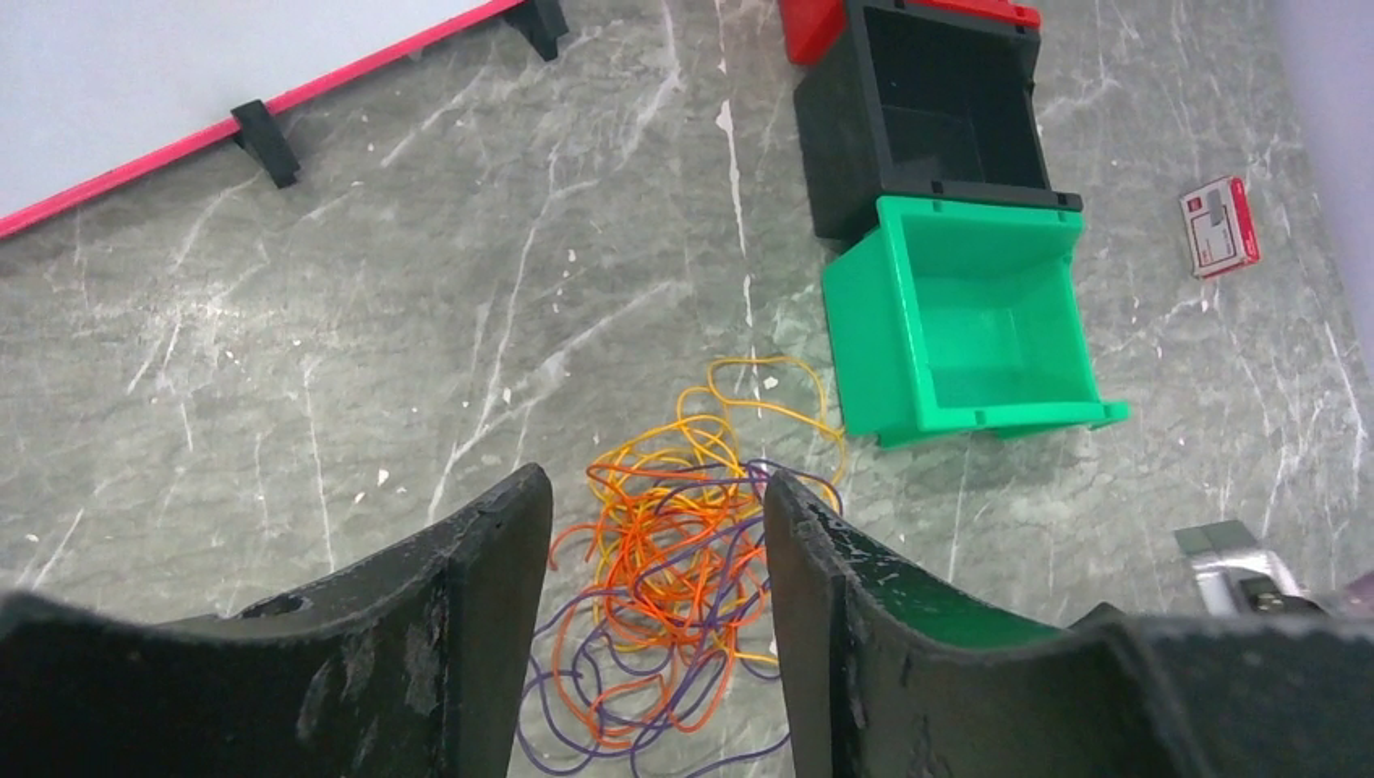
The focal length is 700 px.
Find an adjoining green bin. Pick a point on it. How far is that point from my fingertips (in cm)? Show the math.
Where the fingertips would meet: pixel (656, 475), depth ≈ 14.9 cm
Adjoining green bin: pixel (951, 308), depth ≈ 45.1 cm
Ahead = object depth - fingertip depth = 45.1 - 14.9 = 30.2 cm
Right of the fingertips ≈ 17.8 cm
Down from the fingertips ≈ -7.2 cm
Straight-line distance = sqrt(ahead^2 + right^2 + down^2) = sqrt(30.2^2 + 17.8^2 + (-7.2)^2) = 35.8 cm
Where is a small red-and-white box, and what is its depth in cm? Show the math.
Pixel: (1224, 243)
Edge pixels: (1208, 185), (1228, 270)
Apparent size = sqrt((1228 - 1208)^2 + (270 - 185)^2) = 87 px
Actual size ≈ 7.1 cm
Distance from the camera = focal length * actual size / apparent size = 700 * 7.1 / 87 = 57.1 cm
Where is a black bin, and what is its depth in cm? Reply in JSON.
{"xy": [913, 98], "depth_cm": 46.3}
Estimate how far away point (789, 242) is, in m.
0.419
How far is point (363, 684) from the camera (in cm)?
6.3
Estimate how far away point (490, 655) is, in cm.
10.3
